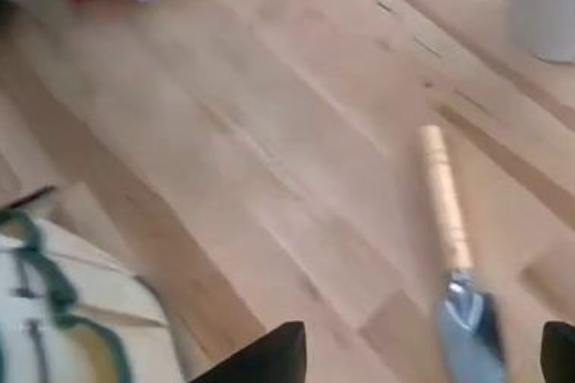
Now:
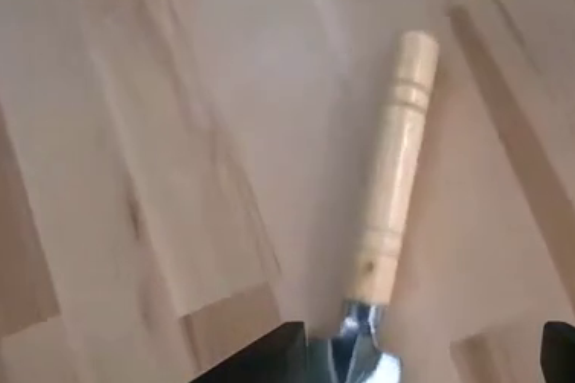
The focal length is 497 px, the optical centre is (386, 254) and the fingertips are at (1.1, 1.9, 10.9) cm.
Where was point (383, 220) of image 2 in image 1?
[449, 224]
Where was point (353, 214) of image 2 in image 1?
[430, 230]
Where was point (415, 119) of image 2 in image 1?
[445, 169]
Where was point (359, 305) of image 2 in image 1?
[456, 272]
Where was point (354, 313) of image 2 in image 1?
[454, 278]
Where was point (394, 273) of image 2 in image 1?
[468, 249]
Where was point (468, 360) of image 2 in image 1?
[529, 280]
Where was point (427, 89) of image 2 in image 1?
[444, 151]
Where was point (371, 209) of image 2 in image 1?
[440, 220]
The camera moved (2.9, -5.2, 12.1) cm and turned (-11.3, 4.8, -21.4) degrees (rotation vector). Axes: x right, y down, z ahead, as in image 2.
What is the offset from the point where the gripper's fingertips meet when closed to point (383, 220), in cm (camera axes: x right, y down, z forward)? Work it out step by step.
Match in image 1: (449, 224)
Lens distortion: small
Without the rotation = (449, 224) rotated by (11.3, -4.8, 21.4) degrees = (434, 144)
Parallax in y = 144 − 220 = -76 px
Pixels from centre = 144 − 254 = -110 px
Depth = (focal length × move down − pixels from centre × move ahead) / parallax = (497 × (-5.2) − (-110) × 12.1) / (-76) = (-2584.4 − (-1331)) / (-76) = -1253.4 / (-76) = 16.5 cm
Right of the camera = (x − centre x) × depth / focal length = (383 − 386) × 16.5 / 497 = -0.1 cm
Down from the camera = (y − centre y) × depth / focal length = (220 − 254) × 16.5 / 497 = -1.1 cm
Offset = (right, down, depth) − fingertips = (-0.1, -1.1, 16.5) − (1.1, 1.9, 10.9) = (-1.2, -3.0, 5.6) cm
Is that point where the fingertips would close? no
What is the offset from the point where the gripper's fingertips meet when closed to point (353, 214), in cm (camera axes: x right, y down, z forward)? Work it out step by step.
Match in image 1: (430, 230)
Lens distortion: small
Without the rotation = (430, 230) rotated by (11.3, -4.8, 21.4) degrees = (414, 143)
Parallax in y = 143 − 214 = -71 px
Pixels from centre = 143 − 254 = -111 px
Depth = (focal length × move down − pixels from centre × move ahead) / parallax = (497 × (-5.2) − (-111) × 12.1) / (-71) = (-2584.4 − (-1343.1)) / (-71) = -1241.3 / (-71) = 17.5 cm
Right of the camera = (x − centre x) × depth / focal length = (353 − 386) × 17.5 / 497 = -1.2 cm
Down from the camera = (y − centre y) × depth / focal length = (214 − 254) × 17.5 / 497 = -1.4 cm
Offset = (right, down, depth) − fingertips = (-1.2, -1.4, 17.5) − (1.1, 1.9, 10.9) = (-2.3, -3.3, 6.6) cm
Is that point where the fingertips would close? no
